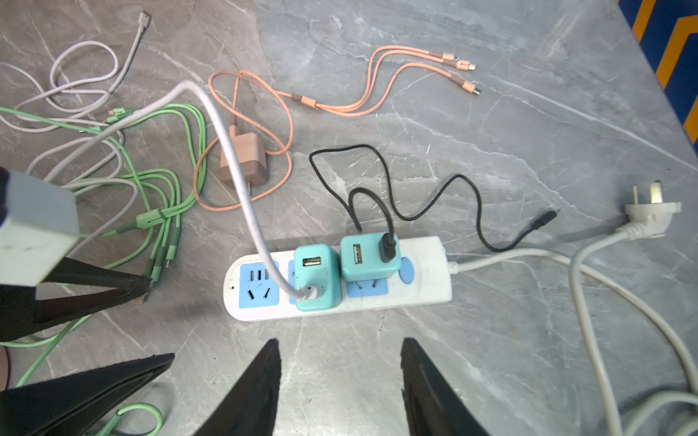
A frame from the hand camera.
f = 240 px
<question>In this photo, does pixel (355, 167) lie less than 15 inches from the point the shot was taken from?</question>
<answer>yep</answer>
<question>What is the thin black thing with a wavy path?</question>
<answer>A black charging cable.</answer>
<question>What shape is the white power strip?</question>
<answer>It is a long rectangle with rounded corners.</answer>
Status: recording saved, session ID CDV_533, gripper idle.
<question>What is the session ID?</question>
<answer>CDV_533</answer>
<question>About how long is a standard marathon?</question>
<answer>About 42.2 kilometres.</answer>
<question>Which one is closer to the lens, the power strip at (426, 264) or pixel (152, 58), in this image?</question>
<answer>the power strip at (426, 264)</answer>
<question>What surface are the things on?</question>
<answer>They are on a grey, marble-look surface with pale veins.</answer>
<question>Which object lies further away from the lens, pixel (333, 138) or pixel (469, 302)?</question>
<answer>pixel (333, 138)</answer>
